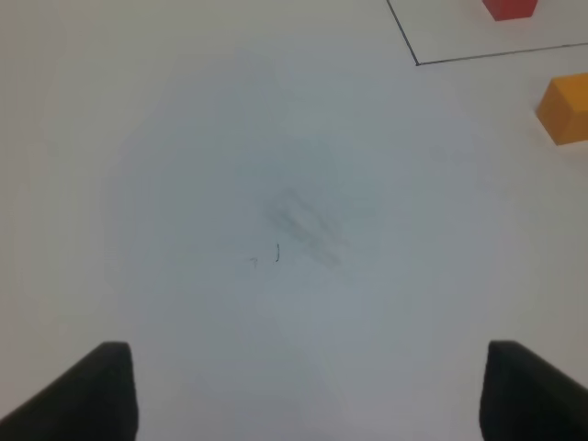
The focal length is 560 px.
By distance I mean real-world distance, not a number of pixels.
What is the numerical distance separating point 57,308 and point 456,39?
1.403 feet

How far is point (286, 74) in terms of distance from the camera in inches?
20.26

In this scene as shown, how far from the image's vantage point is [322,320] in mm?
379

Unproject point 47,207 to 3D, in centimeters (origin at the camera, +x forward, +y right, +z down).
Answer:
(42.8, -19.1, -1.3)

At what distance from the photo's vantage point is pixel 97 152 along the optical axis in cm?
45.8

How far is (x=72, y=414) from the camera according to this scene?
0.09 meters

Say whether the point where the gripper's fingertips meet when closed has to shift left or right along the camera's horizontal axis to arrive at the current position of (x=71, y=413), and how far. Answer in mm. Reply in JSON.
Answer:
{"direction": "left", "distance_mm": 40}

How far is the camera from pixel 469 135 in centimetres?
47.6

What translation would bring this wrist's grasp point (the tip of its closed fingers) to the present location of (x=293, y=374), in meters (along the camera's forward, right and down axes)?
(0.234, -0.007, 0.066)

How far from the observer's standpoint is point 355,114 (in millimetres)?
488

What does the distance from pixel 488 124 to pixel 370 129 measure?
102mm

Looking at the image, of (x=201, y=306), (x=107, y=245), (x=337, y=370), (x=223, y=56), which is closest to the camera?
(x=337, y=370)

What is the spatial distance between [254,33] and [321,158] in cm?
17.0

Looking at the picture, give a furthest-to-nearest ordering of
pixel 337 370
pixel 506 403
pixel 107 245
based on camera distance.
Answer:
pixel 107 245
pixel 337 370
pixel 506 403

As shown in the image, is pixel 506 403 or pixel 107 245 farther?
pixel 107 245

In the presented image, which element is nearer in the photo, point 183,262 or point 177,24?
point 183,262

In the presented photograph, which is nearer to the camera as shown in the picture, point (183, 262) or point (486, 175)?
point (183, 262)

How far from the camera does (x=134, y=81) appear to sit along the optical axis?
507 millimetres

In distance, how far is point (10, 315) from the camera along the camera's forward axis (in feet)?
1.24

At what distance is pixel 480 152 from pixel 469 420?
0.728 ft

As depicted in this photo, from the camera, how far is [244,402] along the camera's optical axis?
348mm

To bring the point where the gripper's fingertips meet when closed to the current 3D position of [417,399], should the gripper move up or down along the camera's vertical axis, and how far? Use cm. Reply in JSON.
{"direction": "down", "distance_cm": 7.9}

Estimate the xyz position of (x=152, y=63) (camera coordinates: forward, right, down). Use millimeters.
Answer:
(520, -135, -148)

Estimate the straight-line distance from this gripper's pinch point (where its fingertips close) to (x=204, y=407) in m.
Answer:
0.24

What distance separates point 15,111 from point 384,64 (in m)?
0.33

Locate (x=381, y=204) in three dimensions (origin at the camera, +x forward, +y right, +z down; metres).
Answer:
(0.434, 0.065, -0.015)

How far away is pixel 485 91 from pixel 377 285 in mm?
228
